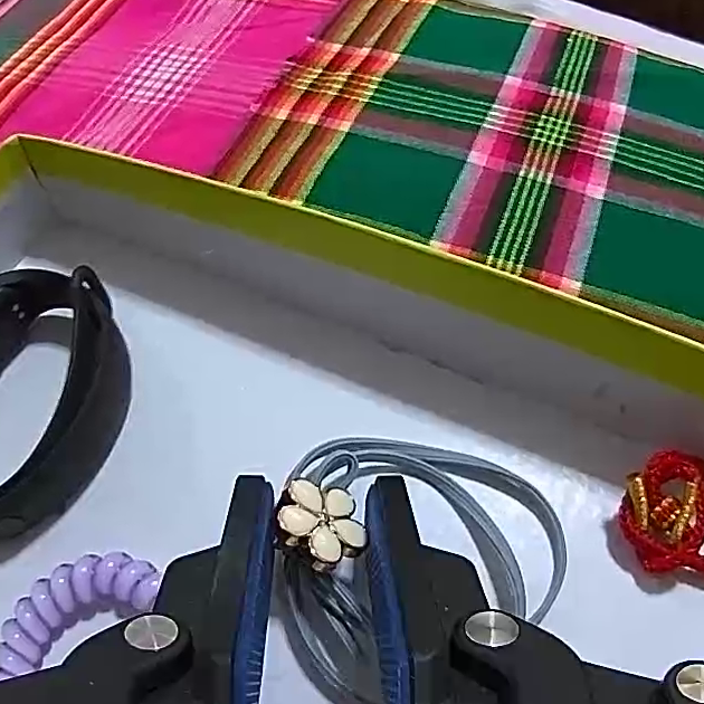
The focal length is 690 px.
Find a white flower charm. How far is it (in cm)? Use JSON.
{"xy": [315, 522], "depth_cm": 11.8}
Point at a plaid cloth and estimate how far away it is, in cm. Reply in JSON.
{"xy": [656, 189], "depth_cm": 17.3}
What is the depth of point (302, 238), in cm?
14.3
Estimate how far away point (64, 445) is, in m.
0.134
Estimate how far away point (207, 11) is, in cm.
24.7
